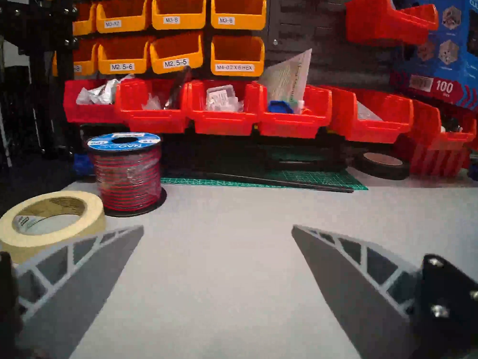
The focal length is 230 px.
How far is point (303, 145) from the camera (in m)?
0.584
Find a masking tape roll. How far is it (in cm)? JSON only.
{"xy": [23, 246], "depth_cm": 18.2}
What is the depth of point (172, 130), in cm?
34.6
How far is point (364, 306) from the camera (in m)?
0.063
